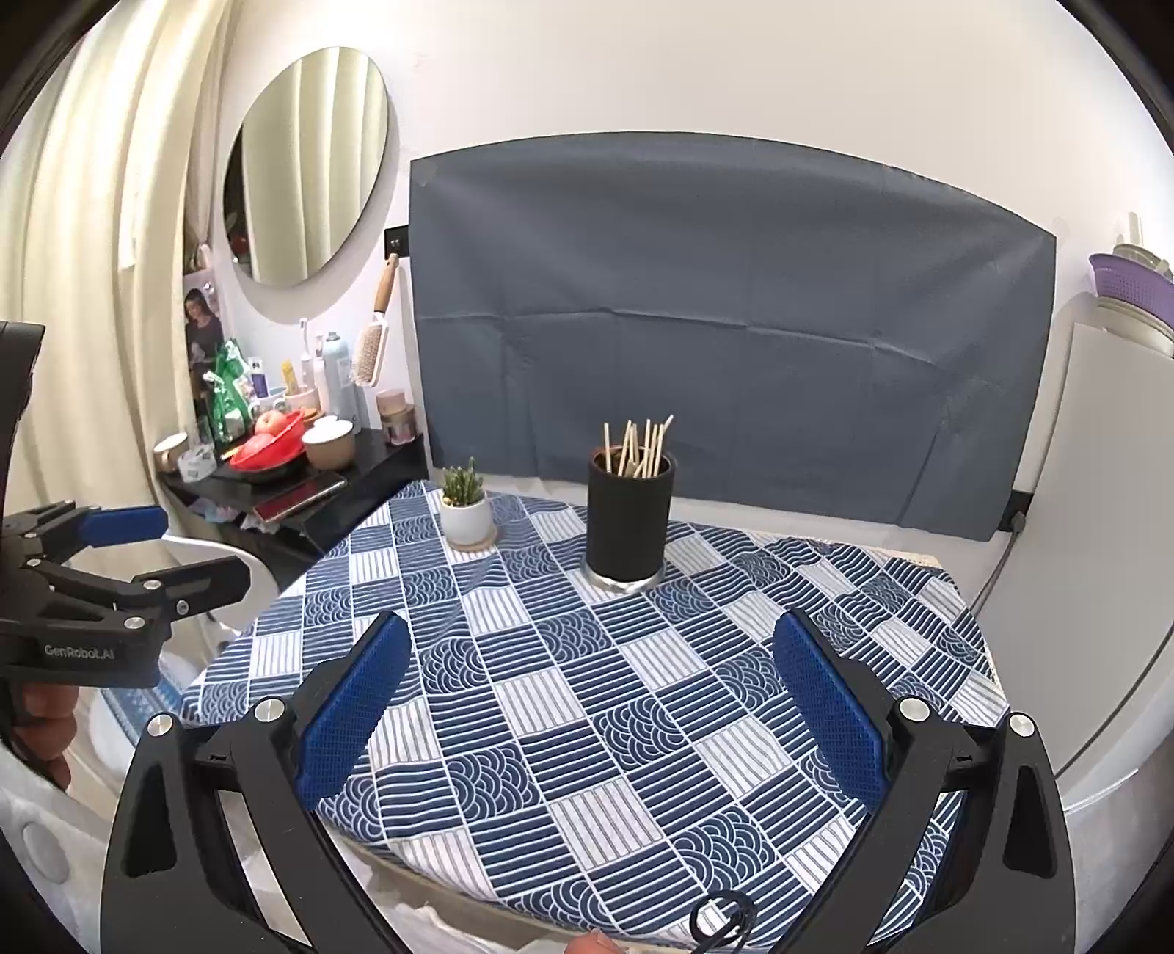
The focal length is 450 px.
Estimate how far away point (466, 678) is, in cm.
44.4
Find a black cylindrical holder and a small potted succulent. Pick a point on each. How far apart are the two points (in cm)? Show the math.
Black cylindrical holder: at (625, 508), depth ≈ 54.5 cm
Small potted succulent: at (467, 514), depth ≈ 62.3 cm
Difference in the image plane ≈ 21.6 cm
Depth difference = 62.3 − 54.5 = 7.8 cm
Straight-line distance = √(difference in the image plane² + depth difference²) = √(21.6² + 7.8²) = 23.0 cm
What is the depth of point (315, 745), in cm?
6.4
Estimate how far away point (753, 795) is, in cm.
31.7
